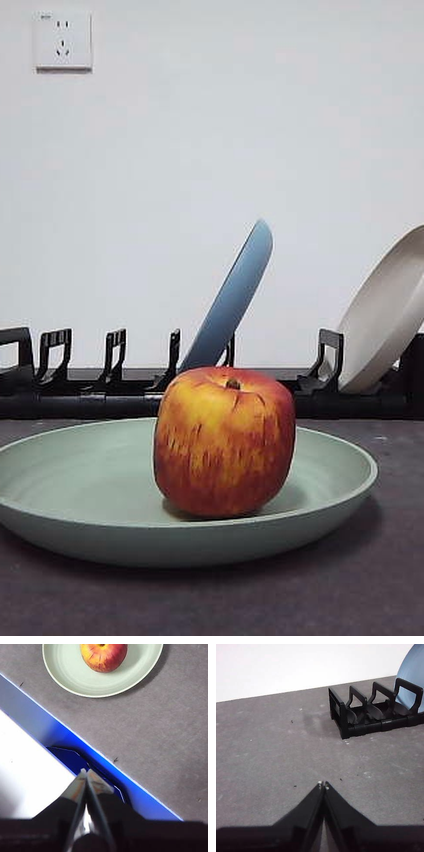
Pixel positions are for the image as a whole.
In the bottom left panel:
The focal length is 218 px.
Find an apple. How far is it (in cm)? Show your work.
Pixel: (103, 645)
Endpoints: (80, 645), (127, 645)
Size in the image = 127 - 80 = 47 px
Physical size ≈ 6.9 cm
Distance from the camera = focal length × physical size / size in the image = 218 × 6.9 / 47 = 32.0 cm
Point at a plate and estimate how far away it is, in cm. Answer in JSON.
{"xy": [68, 664], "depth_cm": 39.4}
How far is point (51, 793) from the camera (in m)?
0.348
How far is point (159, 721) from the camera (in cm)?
33.9
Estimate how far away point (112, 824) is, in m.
0.073
